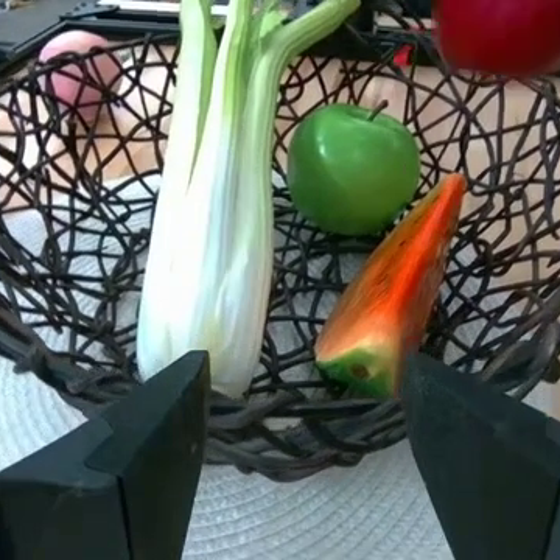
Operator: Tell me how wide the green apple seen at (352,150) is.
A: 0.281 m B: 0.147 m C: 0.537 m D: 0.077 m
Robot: D
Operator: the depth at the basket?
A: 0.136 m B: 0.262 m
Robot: B
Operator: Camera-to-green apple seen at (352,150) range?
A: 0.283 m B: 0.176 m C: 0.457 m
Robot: A
